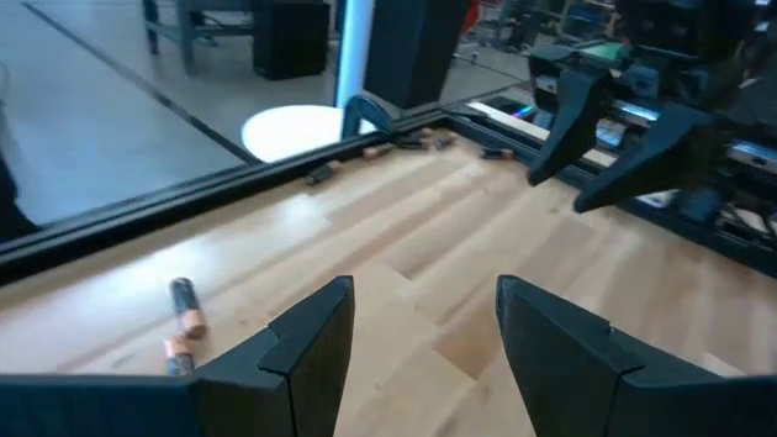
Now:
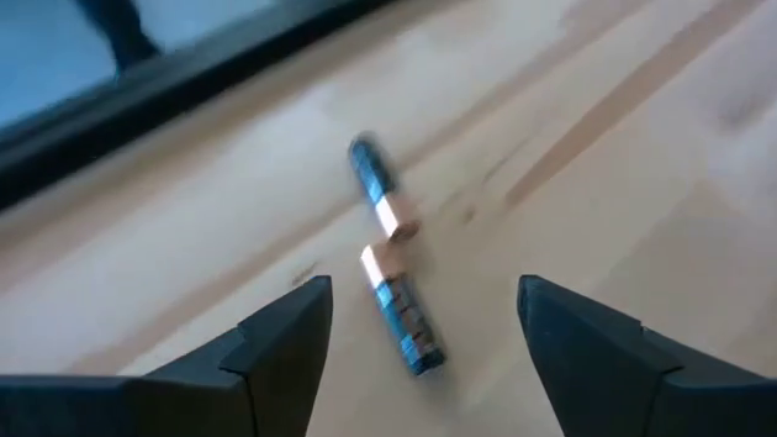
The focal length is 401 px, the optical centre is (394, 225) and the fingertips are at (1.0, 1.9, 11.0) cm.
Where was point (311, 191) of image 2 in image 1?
[139, 312]
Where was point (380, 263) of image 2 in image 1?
[175, 345]
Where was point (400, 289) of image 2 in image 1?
[186, 361]
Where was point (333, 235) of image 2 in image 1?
[149, 337]
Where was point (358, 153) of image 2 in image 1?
[174, 288]
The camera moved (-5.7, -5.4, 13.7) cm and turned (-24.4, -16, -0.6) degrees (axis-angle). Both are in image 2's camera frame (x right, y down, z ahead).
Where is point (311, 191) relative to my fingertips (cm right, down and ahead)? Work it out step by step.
Match in image 1: (139, 312)
Lens distortion: small
Without the rotation = (139, 312) rotated by (24.4, 16, 0.6) degrees = (276, 136)
Shift in y = 136 − 191 = -55 px
Pixels from centre = 136 − 225 = -89 px
Depth = (focal length × move down − pixels from centre × move ahead) / shift = (401 × (-5.4) − (-89) × 13.7) / (-55) = (-2165.4 − (-1219.3)) / (-55) = -946.1 / (-55) = 17.2 cm
Right of the camera = (x − centre x) × depth / focal length = (311 − 394) × 17.2 / 401 = -3.6 cm
Down from the camera = (y − centre y) × depth / focal length = (191 − 225) × 17.2 / 401 = -1.5 cm
From the fingertips = (right, down, depth) − fingertips = (-3.6, -1.5, 17.2) − (1.0, 1.9, 11.0) = (-4.6, -3.4, 6.2) cm
Would closing now pinch that exact spot? no
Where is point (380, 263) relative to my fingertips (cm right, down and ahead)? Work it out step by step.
Match in image 1: (175, 345)
Lens distortion: small
Without the rotation = (175, 345) rotated by (24.4, 16, 0.6) degrees = (309, 165)
Shift in y = 165 − 263 = -98 px
Pixels from centre = 165 − 225 = -60 px
Depth = (focal length × move down − pixels from centre × move ahead) / shift = (401 × (-5.4) − (-60) × 13.7) / (-98) = (-2165.4 − (-822)) / (-98) = -1343.4 / (-98) = 13.7 cm
Right of the camera = (x − centre x) × depth / focal length = (380 − 394) × 13.7 / 401 = -0.5 cm
Down from the camera = (y − centre y) × depth / focal length = (263 − 225) × 13.7 / 401 = 1.3 cm
From the fingertips = (right, down, depth) − fingertips = (-0.5, 1.3, 13.7) − (1.0, 1.9, 11.0) = (-1.5, -0.6, 2.7) cm
Would closing now pinch that exact spot? no
